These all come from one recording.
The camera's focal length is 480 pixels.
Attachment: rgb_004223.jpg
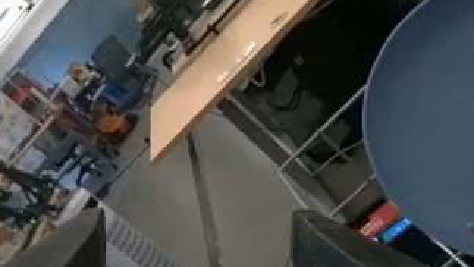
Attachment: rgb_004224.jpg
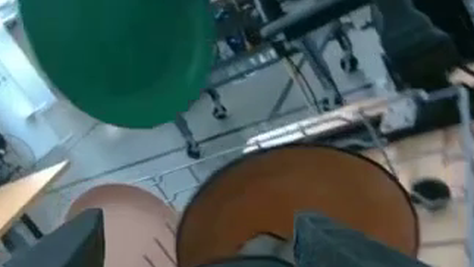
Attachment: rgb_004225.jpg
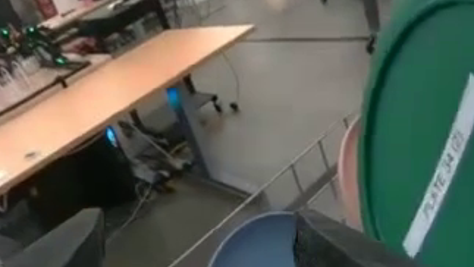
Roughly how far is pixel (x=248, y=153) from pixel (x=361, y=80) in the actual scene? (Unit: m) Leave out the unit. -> 0.90
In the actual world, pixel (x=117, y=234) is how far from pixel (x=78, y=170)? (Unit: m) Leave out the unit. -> 0.40
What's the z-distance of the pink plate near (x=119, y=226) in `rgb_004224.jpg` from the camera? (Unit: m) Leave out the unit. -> 0.66
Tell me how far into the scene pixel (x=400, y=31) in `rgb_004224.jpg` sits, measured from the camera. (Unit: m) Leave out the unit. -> 0.71
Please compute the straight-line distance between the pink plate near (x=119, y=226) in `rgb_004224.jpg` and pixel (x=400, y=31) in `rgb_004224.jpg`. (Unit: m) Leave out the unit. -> 0.48
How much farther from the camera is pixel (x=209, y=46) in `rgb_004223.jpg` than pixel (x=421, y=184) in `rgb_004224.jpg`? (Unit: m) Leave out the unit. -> 1.64
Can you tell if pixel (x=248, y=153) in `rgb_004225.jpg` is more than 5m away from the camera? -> no
